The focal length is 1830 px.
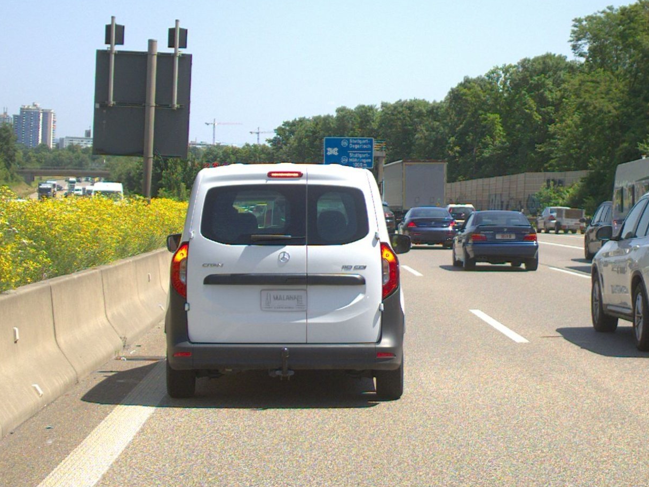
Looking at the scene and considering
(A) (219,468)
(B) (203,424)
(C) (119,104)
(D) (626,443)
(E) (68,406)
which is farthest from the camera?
(C) (119,104)

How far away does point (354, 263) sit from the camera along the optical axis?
42.6 ft

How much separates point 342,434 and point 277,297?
1333mm

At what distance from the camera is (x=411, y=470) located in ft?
34.6

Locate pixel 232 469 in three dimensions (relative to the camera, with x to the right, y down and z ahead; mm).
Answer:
(-528, 1287, 10534)

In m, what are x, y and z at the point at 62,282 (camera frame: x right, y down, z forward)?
(-2.19, 0.32, 15.32)

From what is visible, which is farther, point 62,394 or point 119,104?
point 119,104

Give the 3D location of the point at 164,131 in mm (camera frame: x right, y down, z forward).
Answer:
(-3033, -2117, 34696)

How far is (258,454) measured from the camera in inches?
431

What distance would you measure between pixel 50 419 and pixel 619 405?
14.1 feet

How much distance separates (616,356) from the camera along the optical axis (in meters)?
18.1

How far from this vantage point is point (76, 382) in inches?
555

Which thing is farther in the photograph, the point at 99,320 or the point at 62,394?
the point at 99,320

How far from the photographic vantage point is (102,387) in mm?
14760

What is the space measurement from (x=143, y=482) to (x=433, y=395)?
493cm

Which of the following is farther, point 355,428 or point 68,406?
point 68,406

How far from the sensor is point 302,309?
1277 cm

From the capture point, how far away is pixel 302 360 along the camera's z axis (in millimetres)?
12888

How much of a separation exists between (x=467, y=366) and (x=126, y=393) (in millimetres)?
3864

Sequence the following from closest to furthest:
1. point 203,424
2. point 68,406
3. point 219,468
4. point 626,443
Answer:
1. point 219,468
2. point 626,443
3. point 203,424
4. point 68,406

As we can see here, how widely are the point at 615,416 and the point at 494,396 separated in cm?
150

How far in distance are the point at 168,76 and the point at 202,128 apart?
1.20 metres

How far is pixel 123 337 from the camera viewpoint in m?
17.5
